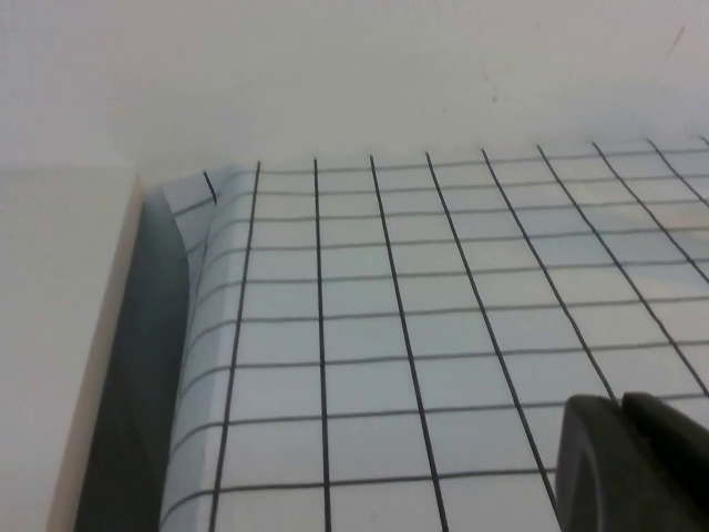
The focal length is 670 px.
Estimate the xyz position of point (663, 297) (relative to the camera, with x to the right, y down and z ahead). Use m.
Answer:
(0.195, 0.014, 0.423)

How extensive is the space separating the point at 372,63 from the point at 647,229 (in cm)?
25.6

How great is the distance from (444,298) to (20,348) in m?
0.260

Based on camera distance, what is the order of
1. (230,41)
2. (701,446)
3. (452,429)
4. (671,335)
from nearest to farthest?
(701,446) < (452,429) < (671,335) < (230,41)

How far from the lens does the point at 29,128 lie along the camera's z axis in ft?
1.876

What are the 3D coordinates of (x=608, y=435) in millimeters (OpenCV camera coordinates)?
(36, 22, 95)

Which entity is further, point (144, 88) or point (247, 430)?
point (144, 88)

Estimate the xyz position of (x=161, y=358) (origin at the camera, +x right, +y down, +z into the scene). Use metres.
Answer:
(-0.200, 0.087, 0.707)

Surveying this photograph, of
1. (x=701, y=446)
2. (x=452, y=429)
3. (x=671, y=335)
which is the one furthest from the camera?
(x=671, y=335)

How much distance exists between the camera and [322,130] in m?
0.598

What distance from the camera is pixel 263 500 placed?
30.4 centimetres

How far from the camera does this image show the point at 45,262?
0.479 m

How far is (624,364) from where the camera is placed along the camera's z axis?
0.373 meters

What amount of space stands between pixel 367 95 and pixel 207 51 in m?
0.138

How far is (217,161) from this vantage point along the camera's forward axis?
60.6 cm

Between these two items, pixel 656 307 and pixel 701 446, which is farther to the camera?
pixel 656 307

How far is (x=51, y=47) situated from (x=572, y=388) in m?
0.460

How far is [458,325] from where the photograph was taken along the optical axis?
0.406 metres

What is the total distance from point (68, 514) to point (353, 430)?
5.66 inches

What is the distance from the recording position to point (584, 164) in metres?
0.587

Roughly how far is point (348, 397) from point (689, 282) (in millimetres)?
241

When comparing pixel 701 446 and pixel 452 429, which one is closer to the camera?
pixel 701 446

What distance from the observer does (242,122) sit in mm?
586
